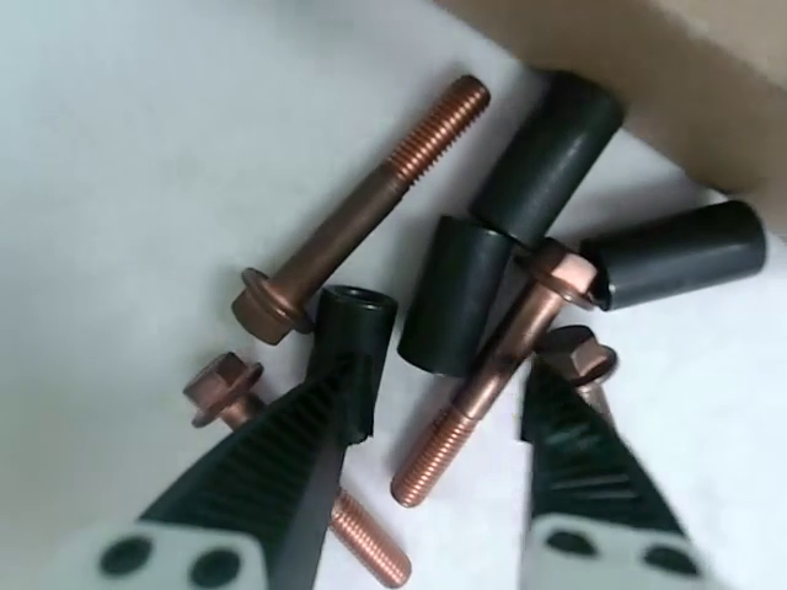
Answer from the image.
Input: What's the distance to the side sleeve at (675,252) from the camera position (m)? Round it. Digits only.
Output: 0.11
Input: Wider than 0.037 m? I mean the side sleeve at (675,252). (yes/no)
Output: No
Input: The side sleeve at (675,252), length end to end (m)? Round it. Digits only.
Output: 0.03
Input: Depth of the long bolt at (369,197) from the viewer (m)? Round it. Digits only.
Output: 0.12
